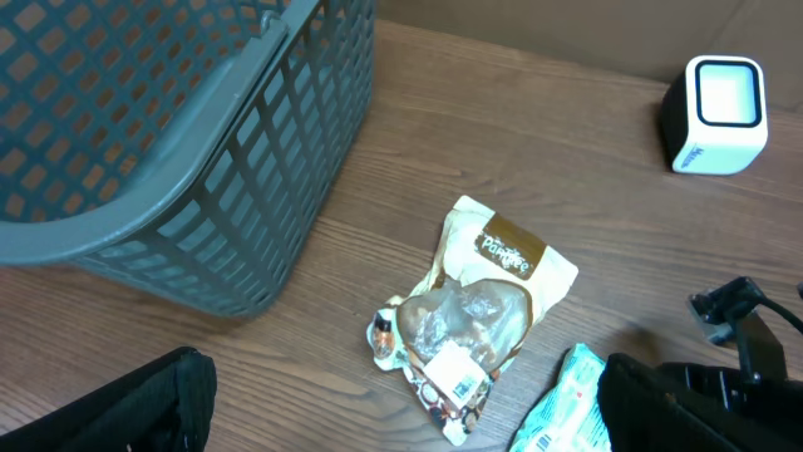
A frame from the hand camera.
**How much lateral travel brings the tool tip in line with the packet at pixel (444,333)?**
Right: 39 mm

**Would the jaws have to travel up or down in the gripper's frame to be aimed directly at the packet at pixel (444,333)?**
Down

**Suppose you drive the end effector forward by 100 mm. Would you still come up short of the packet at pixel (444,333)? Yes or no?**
Yes

